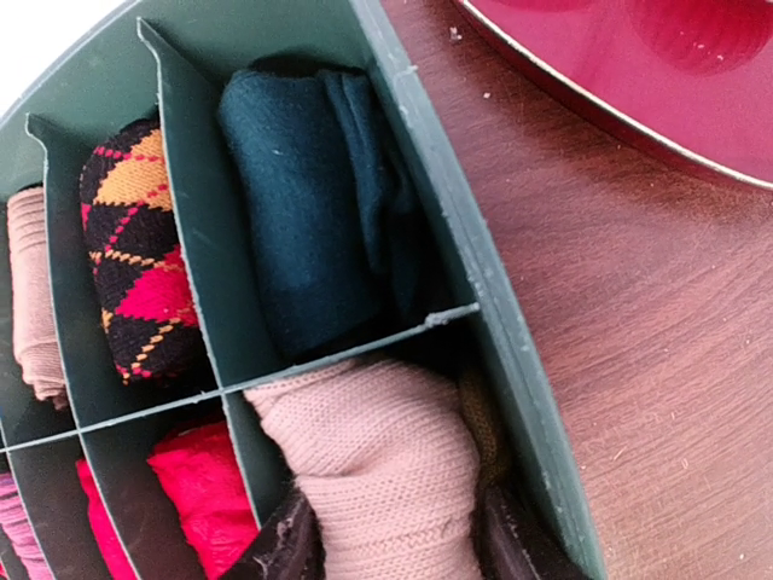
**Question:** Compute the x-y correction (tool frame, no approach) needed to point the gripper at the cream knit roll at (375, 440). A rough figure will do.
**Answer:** Left by 0 centimeters, up by 3 centimeters.

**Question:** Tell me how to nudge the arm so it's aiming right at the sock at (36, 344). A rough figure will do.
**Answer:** Left by 13 centimeters, up by 2 centimeters.

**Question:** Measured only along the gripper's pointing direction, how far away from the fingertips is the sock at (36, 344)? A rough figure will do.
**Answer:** About 3 centimeters.

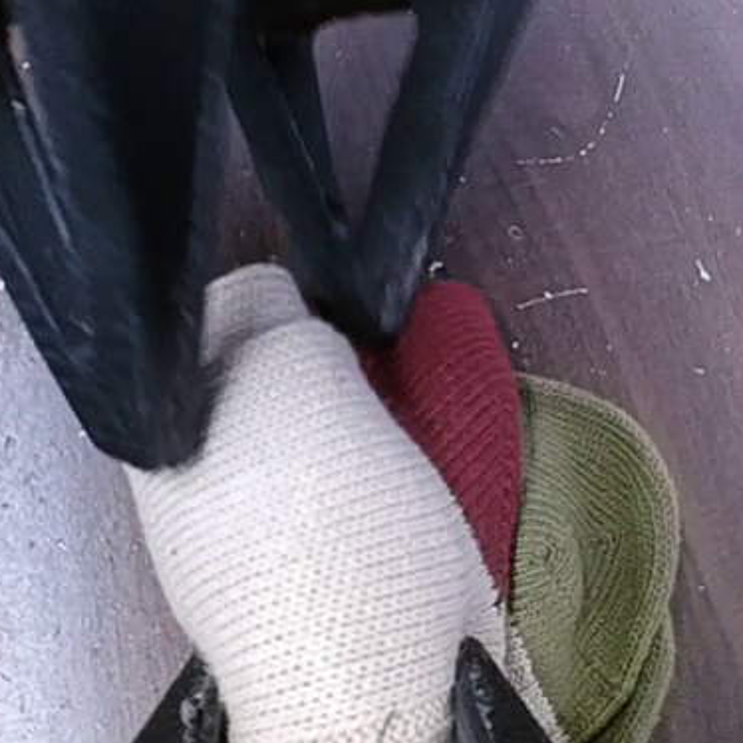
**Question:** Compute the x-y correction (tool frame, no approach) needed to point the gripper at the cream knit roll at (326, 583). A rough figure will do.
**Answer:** Left by 0 centimeters, up by 3 centimeters.

